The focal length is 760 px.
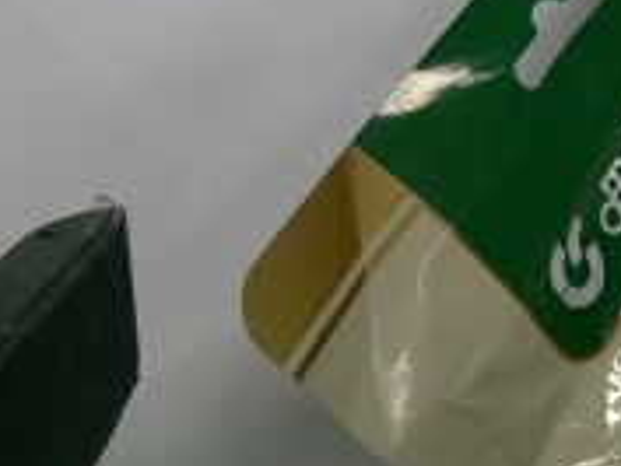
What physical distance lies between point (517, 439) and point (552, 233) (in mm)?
30

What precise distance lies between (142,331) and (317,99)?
0.05 m

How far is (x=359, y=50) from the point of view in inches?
5.96

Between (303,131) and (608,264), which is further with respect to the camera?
(303,131)

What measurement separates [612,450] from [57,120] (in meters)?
0.12

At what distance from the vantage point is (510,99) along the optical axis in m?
0.11

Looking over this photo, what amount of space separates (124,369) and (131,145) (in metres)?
0.07

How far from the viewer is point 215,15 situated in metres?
0.16

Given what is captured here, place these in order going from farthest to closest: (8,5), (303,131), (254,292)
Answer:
(8,5) > (303,131) > (254,292)

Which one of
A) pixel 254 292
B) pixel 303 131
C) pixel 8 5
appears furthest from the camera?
pixel 8 5

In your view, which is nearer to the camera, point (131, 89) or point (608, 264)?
point (608, 264)

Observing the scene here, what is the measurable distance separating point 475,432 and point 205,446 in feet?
0.14

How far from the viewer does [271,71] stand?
0.499ft

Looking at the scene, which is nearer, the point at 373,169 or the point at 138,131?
the point at 373,169

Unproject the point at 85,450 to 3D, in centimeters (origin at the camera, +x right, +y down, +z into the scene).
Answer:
(-2.4, 2.4, 8.5)

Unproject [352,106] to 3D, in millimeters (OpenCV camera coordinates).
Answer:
(8, -24, 146)

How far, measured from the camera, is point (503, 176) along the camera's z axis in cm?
10.9

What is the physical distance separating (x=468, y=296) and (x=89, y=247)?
0.167 feet

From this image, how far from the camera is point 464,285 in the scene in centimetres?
10.5

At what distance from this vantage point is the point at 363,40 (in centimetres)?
15.2

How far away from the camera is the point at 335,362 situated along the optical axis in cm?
9.8

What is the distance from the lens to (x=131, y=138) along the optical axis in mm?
150

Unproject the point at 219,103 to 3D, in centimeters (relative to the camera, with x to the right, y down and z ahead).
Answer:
(-1.8, -2.6, 15.1)
